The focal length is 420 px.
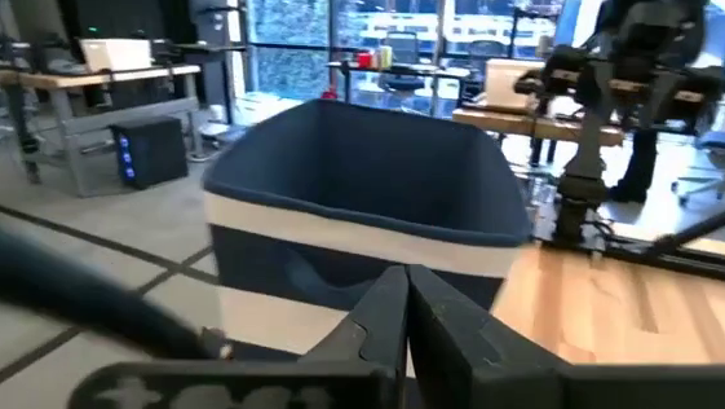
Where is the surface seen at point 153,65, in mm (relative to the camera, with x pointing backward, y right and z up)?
(-3683, -1822, 1210)

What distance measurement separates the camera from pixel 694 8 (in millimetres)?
470

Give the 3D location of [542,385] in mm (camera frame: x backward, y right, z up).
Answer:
(-41, 18, -18)

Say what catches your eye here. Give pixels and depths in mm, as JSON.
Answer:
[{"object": "bin", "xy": [370, 220], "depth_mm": 308}]

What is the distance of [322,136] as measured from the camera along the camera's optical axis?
0.694m

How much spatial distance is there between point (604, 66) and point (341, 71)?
5176 millimetres

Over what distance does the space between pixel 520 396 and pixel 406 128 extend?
627mm

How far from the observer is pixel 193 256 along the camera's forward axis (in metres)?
2.620

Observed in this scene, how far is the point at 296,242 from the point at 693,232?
31.07 inches

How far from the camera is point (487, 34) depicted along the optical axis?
4698mm

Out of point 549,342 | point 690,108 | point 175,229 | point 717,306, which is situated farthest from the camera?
point 175,229

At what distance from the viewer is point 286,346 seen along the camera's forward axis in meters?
0.398

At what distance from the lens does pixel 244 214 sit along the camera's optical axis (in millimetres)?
335

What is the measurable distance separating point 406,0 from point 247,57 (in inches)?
92.34

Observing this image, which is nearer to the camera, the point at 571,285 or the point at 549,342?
the point at 549,342

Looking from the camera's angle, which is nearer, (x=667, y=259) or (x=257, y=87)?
(x=667, y=259)

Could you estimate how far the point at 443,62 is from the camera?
5013 mm

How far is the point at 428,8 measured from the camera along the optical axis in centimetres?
493.1
